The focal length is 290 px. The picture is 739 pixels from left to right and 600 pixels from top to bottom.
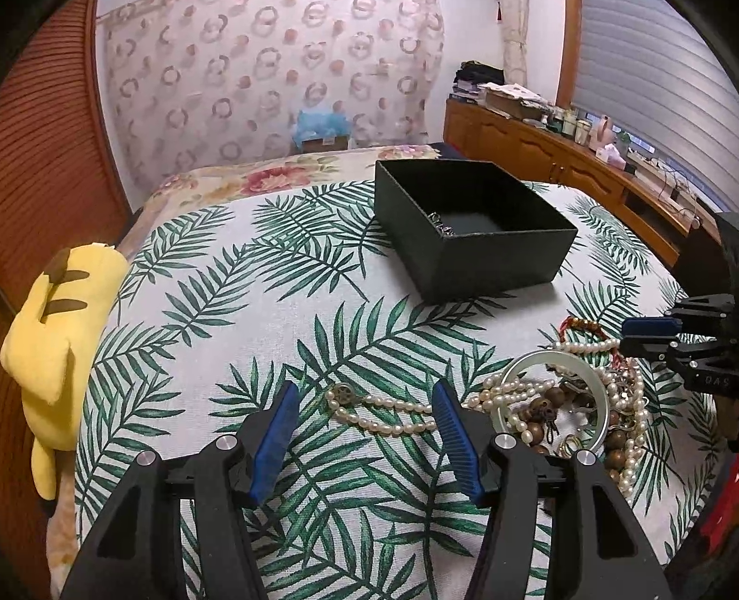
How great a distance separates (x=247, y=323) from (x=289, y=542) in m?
0.14

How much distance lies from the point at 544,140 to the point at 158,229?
1712 mm

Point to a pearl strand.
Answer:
[390, 416]

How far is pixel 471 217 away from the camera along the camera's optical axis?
281 millimetres

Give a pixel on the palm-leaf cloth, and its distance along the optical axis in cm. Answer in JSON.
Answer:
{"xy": [282, 284], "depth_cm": 20.6}

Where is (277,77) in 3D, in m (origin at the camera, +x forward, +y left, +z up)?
(1.411, 0.591, 1.465)

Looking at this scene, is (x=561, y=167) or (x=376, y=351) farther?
(x=561, y=167)

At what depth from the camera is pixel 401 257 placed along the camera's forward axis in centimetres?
22.5

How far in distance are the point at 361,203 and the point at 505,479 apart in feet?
0.93

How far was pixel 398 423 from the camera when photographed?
138mm

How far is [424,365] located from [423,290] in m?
0.05

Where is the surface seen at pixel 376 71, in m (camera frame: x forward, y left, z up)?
(1.552, -0.054, 1.599)

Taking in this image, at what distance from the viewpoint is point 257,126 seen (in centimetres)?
160.1

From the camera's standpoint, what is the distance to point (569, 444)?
4.81 inches

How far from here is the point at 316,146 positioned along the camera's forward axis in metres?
1.64

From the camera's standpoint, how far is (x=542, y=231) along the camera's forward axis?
0.17 m

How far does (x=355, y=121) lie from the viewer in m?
1.80

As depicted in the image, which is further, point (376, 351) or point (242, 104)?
point (242, 104)

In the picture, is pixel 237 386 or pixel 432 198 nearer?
pixel 237 386
